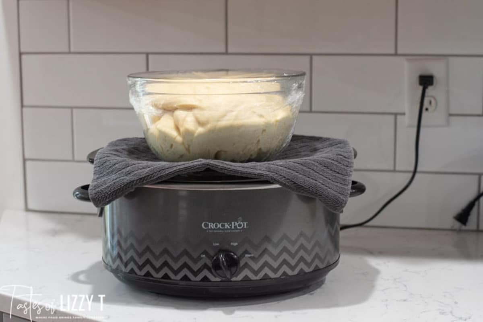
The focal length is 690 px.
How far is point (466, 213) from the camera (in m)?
1.187
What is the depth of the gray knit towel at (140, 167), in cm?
84.0
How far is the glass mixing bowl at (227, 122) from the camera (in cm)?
88.6
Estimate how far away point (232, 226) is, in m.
0.842
